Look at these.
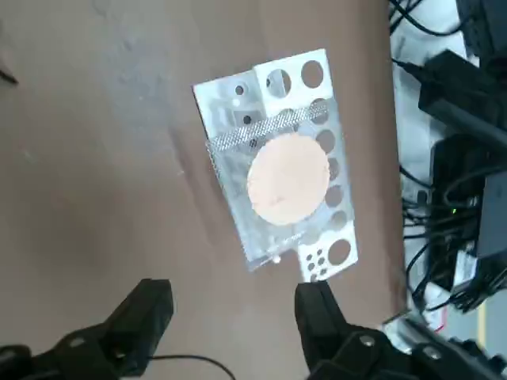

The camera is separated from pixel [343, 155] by 29.5 cm.
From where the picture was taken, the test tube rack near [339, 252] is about 32.4 cm away.
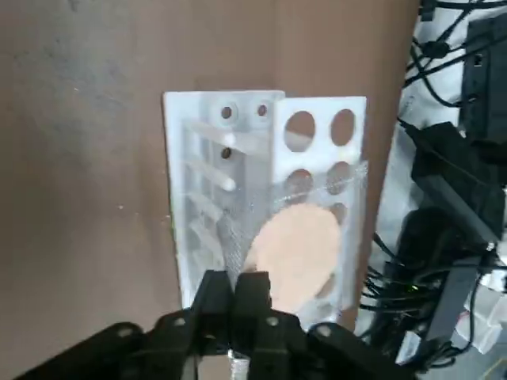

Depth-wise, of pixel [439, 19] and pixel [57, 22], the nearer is pixel [57, 22].
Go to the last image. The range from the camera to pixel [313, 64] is 27.3 cm.
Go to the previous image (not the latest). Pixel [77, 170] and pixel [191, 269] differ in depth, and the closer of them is pixel [77, 170].
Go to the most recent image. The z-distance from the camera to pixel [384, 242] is 45.2 cm.
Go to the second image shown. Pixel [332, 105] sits 17.6 cm from the camera.
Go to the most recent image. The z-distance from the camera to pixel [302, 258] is 19.6 cm.
